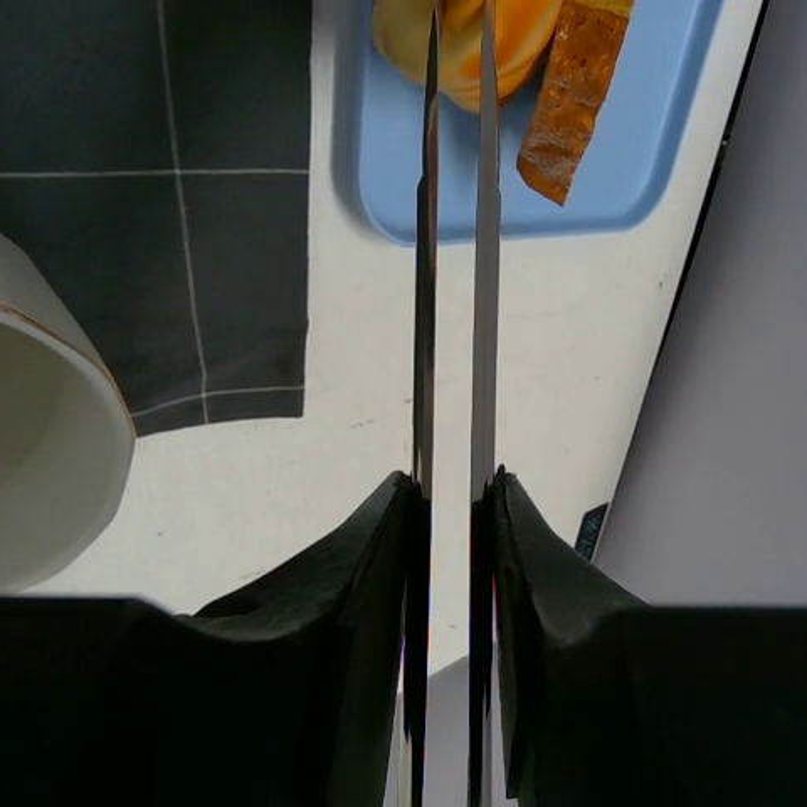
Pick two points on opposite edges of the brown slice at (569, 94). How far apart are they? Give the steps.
Actual size ≈ 2.6 cm
Endpoints: (541, 86), (603, 104)
Size in pixels = √((603 − 541)² + (104 − 86)²) = 65 px
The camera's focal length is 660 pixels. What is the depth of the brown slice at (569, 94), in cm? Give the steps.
Depth = focal length × actual size / size in pixels = 660 × 2.6 / 65 = 26.4 cm
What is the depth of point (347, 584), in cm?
8.4
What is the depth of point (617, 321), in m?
0.47
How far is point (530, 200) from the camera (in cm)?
35.4
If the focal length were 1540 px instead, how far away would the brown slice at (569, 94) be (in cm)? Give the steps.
Depth = focal length × actual size / size in pixels = 1540 × 2.6 / 65 = 61.6 cm
